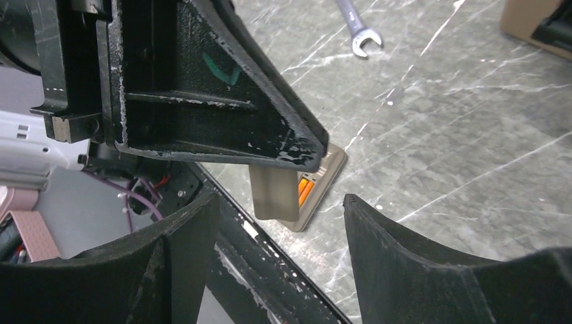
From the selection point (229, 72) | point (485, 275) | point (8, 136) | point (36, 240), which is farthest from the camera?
point (36, 240)

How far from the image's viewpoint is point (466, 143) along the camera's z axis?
1.167 feet

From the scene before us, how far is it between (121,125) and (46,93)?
0.086 feet

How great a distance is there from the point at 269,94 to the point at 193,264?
0.071 meters

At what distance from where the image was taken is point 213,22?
0.348 feet

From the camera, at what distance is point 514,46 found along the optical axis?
1.171 feet

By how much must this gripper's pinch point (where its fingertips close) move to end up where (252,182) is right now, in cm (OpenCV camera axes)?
(-1.3, -0.8, -0.7)

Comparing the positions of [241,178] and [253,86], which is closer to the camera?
[253,86]

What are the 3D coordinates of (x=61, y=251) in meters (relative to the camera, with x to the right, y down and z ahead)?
(-0.474, 0.187, 0.595)

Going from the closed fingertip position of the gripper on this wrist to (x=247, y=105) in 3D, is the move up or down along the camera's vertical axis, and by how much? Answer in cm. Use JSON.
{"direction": "up", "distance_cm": 4.1}

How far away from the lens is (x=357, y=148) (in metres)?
0.407

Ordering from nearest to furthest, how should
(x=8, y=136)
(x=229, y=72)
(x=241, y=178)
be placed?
(x=229, y=72) < (x=8, y=136) < (x=241, y=178)

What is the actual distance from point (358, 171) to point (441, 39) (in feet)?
0.689

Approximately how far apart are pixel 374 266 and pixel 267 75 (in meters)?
0.081

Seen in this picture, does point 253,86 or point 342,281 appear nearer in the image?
point 253,86

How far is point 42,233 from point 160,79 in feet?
2.307

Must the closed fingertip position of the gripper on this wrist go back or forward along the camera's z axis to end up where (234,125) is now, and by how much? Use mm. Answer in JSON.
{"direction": "back", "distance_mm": 27}

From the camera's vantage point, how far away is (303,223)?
400 millimetres

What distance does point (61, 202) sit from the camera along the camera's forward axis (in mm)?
628

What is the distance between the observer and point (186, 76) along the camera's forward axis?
0.118 meters

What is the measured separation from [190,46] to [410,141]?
332 mm

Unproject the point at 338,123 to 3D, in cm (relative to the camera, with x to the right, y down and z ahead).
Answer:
(6.9, -5.3, 42.4)

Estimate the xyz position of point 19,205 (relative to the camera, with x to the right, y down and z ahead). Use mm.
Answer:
(-595, 98, 634)

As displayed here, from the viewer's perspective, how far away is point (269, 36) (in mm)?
506

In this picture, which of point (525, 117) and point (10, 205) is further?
point (10, 205)

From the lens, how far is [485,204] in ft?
1.099

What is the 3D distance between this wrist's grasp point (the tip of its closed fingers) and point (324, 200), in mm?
268
